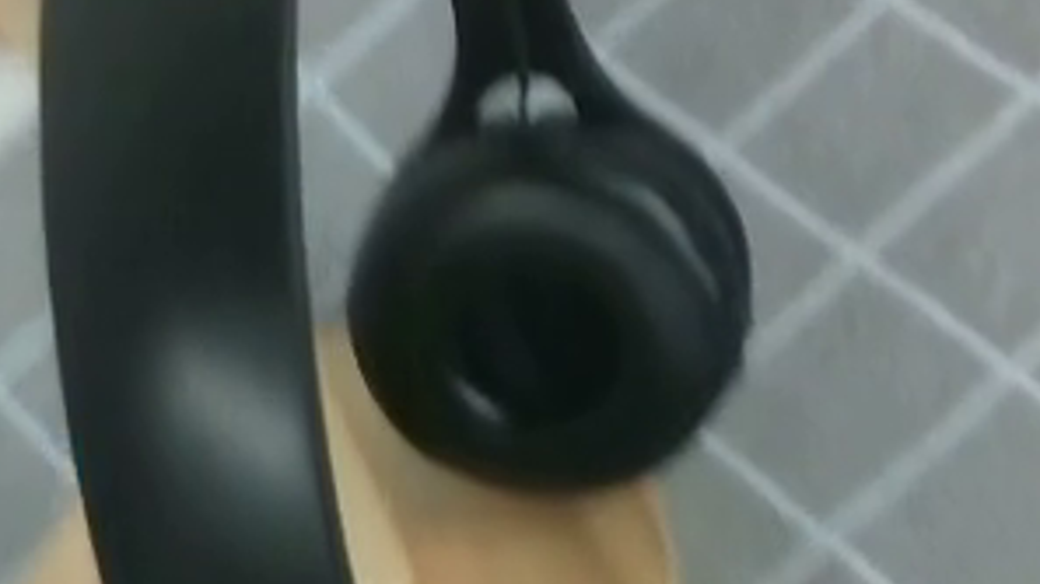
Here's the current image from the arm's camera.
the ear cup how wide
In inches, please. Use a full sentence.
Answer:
The ear cup measures 2.6 inches across.
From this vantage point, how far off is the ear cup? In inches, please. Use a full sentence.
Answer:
The ear cup has a depth from the camera of 13.3 inches.
